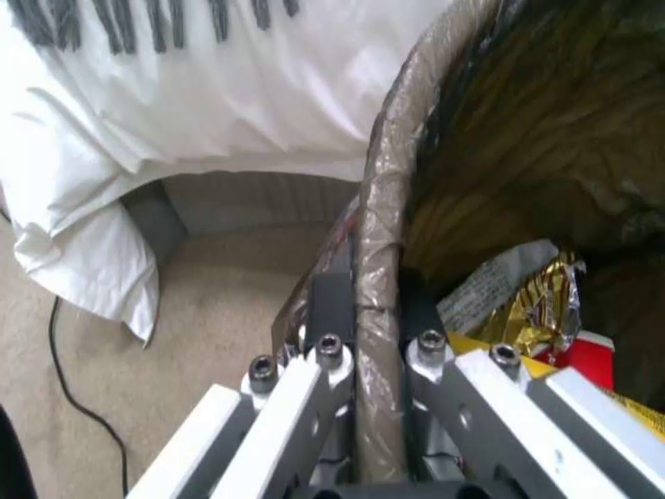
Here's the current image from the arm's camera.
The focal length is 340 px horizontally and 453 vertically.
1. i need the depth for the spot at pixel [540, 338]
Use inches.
9.4in
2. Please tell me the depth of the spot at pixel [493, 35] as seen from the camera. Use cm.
13.5cm
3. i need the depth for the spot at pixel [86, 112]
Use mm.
496mm
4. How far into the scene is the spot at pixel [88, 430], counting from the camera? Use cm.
59.3cm
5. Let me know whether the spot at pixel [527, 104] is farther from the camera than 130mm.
yes
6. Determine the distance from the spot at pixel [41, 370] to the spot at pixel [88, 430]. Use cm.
18.4cm
